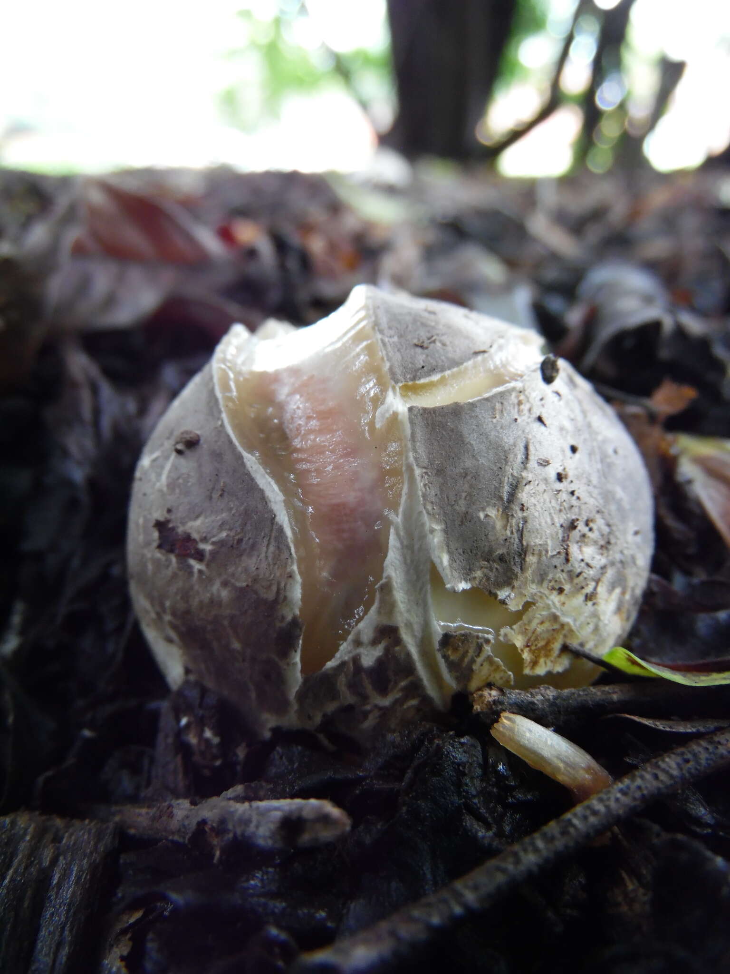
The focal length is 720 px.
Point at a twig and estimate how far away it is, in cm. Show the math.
Location: (232, 822)
Edges: (88, 813), (349, 824)
Size in the image = √((349 - 88)² + (824 - 813)²) = 261 px
Actual size ≈ 2.2 cm
Distance = focal length × actual size / size in the image = 720 × 2.2 / 261 = 6.1 cm
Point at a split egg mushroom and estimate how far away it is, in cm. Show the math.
Location: (384, 519)
Edges: (128, 550), (649, 488)
Size in the image = √((649 - 128)² + (550 - 488)²) = 525 px
Actual size ≈ 4.9 cm
Distance = focal length × actual size / size in the image = 720 × 4.9 / 525 = 6.7 cm
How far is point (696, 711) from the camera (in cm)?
6.7
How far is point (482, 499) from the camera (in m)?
0.064
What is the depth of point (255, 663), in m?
0.067
